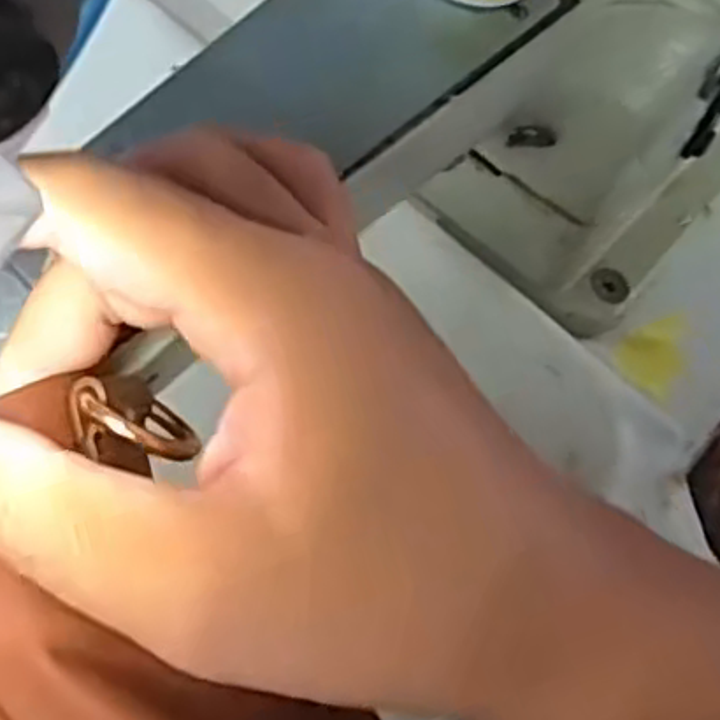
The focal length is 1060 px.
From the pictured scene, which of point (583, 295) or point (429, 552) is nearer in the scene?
point (429, 552)

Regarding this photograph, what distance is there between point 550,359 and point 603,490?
0.161 ft

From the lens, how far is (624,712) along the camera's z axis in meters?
0.21

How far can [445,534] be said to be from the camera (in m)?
0.19

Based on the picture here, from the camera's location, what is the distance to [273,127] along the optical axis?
272 mm

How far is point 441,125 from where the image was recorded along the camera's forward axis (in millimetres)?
285

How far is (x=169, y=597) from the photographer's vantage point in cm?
17.8

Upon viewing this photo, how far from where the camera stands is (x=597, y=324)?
1.408 ft

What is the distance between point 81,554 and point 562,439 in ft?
0.78

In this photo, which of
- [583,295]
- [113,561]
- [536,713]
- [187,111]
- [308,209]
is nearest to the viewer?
[113,561]

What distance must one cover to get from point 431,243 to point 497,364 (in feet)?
0.17

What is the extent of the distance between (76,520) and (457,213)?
0.895 feet

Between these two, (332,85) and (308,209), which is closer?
(308,209)

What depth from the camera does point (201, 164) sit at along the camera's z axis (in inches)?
8.73

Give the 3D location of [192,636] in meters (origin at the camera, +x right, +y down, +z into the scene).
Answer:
(-0.027, 0.044, 0.178)

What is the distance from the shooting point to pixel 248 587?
0.18m

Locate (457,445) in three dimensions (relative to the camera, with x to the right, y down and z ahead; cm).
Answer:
(1.7, 1.5, 19.8)

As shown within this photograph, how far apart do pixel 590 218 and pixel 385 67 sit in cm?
12.6

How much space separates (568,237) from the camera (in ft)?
1.28

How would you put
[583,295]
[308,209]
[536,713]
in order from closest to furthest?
[536,713]
[308,209]
[583,295]

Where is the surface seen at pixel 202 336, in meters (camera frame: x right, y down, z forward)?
(-0.027, -0.004, 0.183)

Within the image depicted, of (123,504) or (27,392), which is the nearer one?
(123,504)

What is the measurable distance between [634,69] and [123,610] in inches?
8.82
